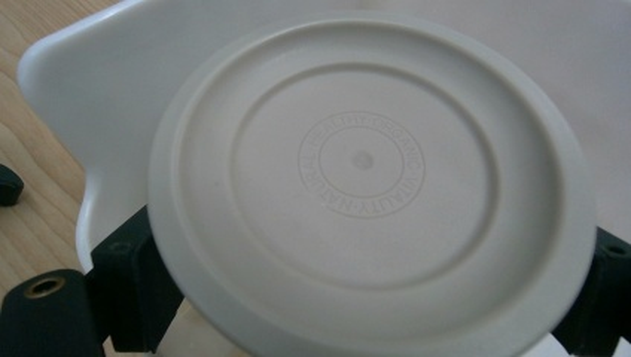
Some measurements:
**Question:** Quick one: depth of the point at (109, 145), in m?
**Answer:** 0.093 metres

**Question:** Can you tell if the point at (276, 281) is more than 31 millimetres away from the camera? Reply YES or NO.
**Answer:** YES

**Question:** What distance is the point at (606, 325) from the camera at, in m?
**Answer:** 0.066 metres

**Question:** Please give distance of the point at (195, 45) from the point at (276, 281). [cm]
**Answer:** 7.0 centimetres

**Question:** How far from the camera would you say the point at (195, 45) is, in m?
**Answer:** 0.092 metres

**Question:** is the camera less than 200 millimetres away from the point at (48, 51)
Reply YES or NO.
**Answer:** YES

